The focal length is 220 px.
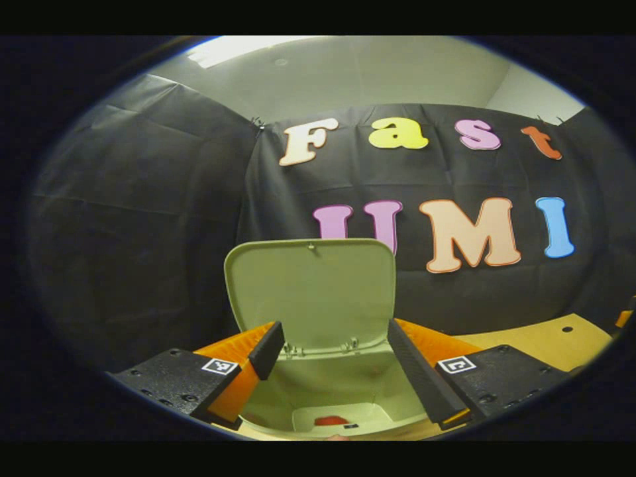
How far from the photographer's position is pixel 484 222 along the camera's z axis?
0.519 meters

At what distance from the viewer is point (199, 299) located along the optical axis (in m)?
0.612

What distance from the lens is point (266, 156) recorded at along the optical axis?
93.6 cm

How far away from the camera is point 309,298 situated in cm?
24.1

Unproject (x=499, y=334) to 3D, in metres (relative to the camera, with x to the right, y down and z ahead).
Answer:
(0.698, 0.436, 0.498)

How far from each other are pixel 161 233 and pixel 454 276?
3.118 ft

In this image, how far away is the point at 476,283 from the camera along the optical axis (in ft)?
1.782

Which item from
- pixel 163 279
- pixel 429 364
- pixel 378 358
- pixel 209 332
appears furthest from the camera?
pixel 209 332

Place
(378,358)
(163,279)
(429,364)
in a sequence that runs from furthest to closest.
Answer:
(163,279) > (378,358) > (429,364)

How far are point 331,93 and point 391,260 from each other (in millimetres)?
1374

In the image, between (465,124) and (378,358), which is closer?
(378,358)

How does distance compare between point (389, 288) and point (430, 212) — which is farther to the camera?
point (430, 212)

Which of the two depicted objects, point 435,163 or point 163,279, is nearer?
point 163,279

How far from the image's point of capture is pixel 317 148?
844 millimetres

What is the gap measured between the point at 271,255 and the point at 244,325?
11.3 cm

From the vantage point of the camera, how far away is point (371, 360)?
23.6 centimetres

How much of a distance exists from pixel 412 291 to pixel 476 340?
36.5 centimetres

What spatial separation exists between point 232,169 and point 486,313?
48.52 inches

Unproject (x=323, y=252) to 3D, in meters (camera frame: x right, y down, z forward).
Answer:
(0.006, 0.018, 0.238)

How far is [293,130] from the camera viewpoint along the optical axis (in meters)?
0.951

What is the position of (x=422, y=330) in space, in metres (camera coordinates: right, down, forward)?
(0.068, 0.070, 0.113)

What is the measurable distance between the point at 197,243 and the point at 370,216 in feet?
1.970

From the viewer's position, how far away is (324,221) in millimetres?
743
